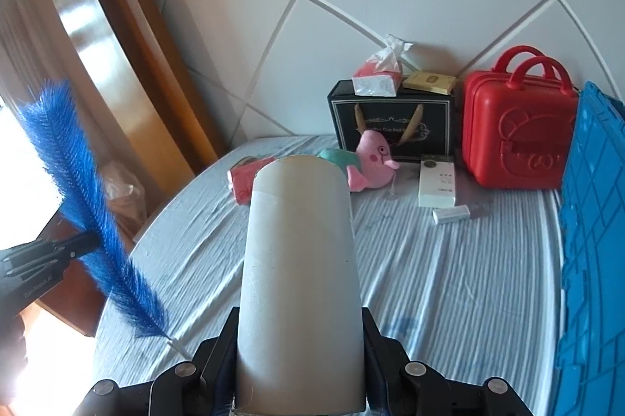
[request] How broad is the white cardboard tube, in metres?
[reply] 0.042
